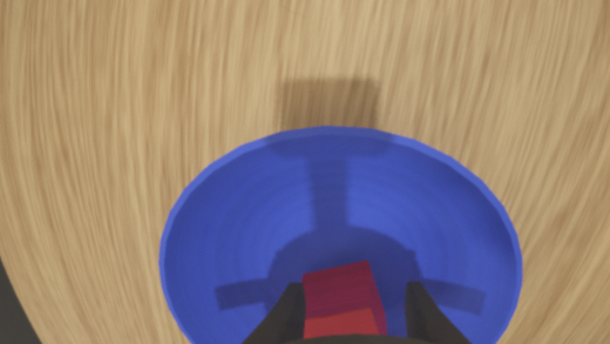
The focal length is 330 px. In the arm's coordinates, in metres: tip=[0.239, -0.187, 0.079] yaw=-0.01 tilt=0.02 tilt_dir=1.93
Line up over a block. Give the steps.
Block: at (343, 302)
Spot straight below the gripper: (355, 242)
Gap right in the image ~ -0.006 m
Gap up in the image ~ -0.014 m
Image right, in the arm's axes = (cos(yaw), sin(yaw)) = (cos(-0.01), sin(-0.01)) = (1.000, -0.010)
Image up, in the arm's axes = (-sin(yaw), cos(yaw)) = (0.010, 1.000)
Move = gap right * image right + gap up * image up = -0.006 * (1.000, -0.010) + (-0.014) * (0.010, 1.000) = (-0.006, -0.014) m
Goal = tip + move = (0.239, -0.187) + (-0.006, -0.014) = (0.233, -0.201) m
Length of the move = sqrt((-0.006)**2 + (-0.014)**2) = 0.015 m
Lined up to begin with (within 0.02 m)? 0.015 < 0.02, so yes
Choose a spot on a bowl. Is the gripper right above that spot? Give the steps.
Bowl: at (333, 222)
Spot straight below the gripper: (355, 242)
Gap right in the image ~ -0.011 m
Gap up in the image ~ 0.012 m
Image right, in the arm's axes = (cos(yaw), sin(yaw)) = (cos(-0.01), sin(-0.01)) = (1.000, -0.010)
Image up, in the arm's axes = (-sin(yaw), cos(yaw)) = (0.010, 1.000)
Move = gap right * image right + gap up * image up = -0.011 * (1.000, -0.010) + 0.012 * (0.010, 1.000) = (-0.011, 0.012) m
Goal = tip + move = (0.239, -0.187) + (-0.011, 0.012) = (0.228, -0.175) m
Length of the move = sqrt((-0.011)**2 + 0.012**2) = 0.016 m
Lined up (within 0.02 m)? 0.016 < 0.02, so yes
